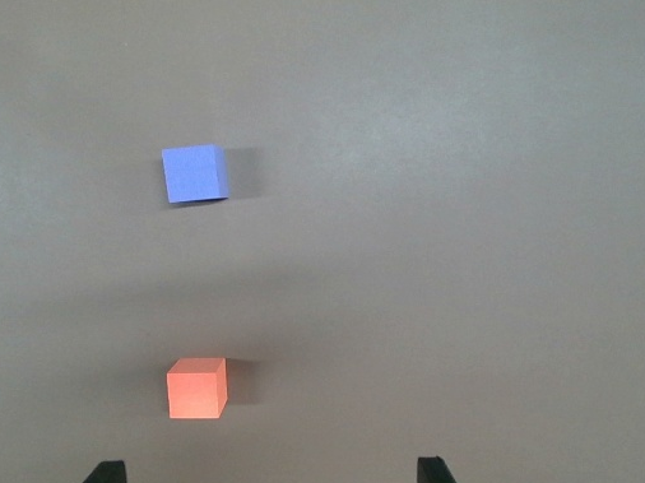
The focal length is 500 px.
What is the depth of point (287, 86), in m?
0.596
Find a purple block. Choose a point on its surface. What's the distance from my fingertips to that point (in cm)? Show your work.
Where the fingertips would meet: pixel (272, 467), depth ≈ 16.4 cm
Purple block: pixel (196, 173), depth ≈ 56.5 cm
Ahead = object depth - fingertip depth = 56.5 - 16.4 = 40.1 cm
Right of the fingertips ≈ -11.3 cm
Down from the fingertips ≈ -19.0 cm
Distance = sqrt(ahead^2 + right^2 + down^2) = sqrt(40.1^2 + (-11.3)^2 + (-19.0)^2) = 45.8 cm
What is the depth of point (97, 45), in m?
0.595
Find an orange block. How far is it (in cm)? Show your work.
Location: (198, 388)
Opposite edges: (167, 388), (228, 388)
Size in the image = 228 - 167 = 61 px
Actual size ≈ 7.7 cm
Distance from the camera = focal length * actual size / size in the image = 500 * 7.7 / 61 = 63.1 cm
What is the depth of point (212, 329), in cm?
66.0
